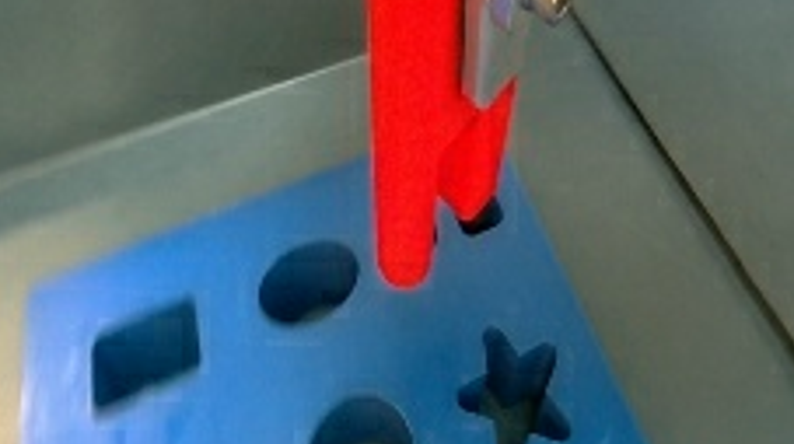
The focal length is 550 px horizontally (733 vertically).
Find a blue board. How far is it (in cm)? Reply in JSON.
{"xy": [194, 393], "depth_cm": 22.1}
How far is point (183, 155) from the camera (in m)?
0.344
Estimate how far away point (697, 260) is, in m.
0.317
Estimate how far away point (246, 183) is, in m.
0.334
